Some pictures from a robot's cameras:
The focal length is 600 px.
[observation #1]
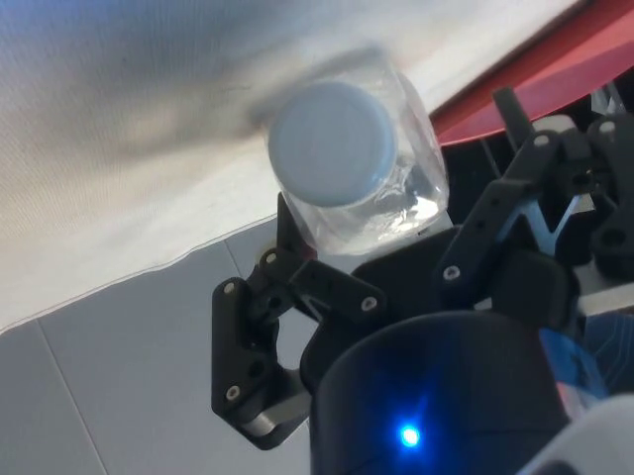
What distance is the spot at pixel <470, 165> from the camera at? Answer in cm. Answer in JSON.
{"result_cm": 217.0}
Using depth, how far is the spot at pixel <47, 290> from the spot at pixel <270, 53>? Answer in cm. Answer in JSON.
{"result_cm": 36.8}
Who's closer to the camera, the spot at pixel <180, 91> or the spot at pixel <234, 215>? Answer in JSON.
{"result": "spot at pixel <180, 91>"}
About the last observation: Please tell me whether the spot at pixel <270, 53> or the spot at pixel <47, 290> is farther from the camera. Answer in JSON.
{"result": "spot at pixel <47, 290>"}
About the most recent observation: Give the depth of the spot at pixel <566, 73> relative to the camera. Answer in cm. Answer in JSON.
{"result_cm": 52.7}
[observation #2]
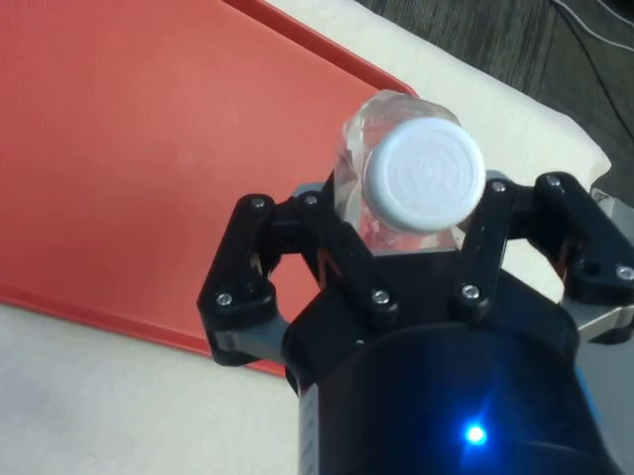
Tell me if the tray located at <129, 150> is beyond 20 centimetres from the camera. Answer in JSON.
{"result": true}
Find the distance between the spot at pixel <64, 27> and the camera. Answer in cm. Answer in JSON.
{"result_cm": 39.7}
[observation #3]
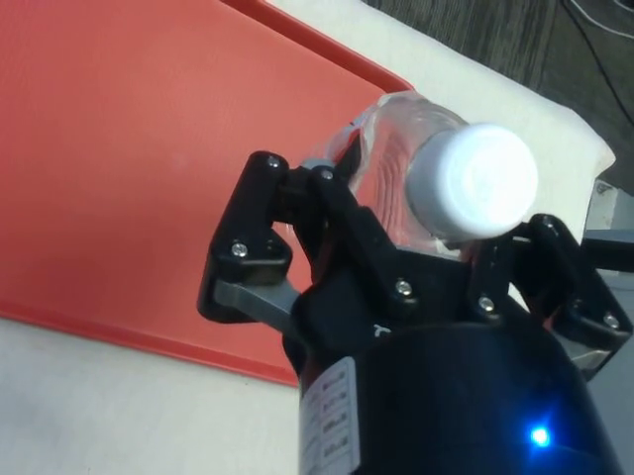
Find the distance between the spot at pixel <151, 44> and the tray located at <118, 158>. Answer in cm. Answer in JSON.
{"result_cm": 8.3}
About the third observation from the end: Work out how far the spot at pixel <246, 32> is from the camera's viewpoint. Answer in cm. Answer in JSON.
{"result_cm": 14.3}
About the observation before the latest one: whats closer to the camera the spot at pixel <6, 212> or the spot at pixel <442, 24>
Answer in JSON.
{"result": "spot at pixel <6, 212>"}
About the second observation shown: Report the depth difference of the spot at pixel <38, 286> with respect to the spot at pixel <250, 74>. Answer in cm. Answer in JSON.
{"result_cm": -6.7}
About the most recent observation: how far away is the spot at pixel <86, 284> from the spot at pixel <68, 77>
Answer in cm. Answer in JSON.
{"result_cm": 13.4}
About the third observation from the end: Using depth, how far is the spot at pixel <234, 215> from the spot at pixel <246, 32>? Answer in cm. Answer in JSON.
{"result_cm": 36.6}
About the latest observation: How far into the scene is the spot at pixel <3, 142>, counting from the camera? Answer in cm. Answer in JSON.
{"result_cm": 37.2}
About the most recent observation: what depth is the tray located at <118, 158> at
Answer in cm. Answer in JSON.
{"result_cm": 40.3}
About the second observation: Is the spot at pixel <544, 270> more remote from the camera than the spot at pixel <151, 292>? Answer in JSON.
{"result": true}
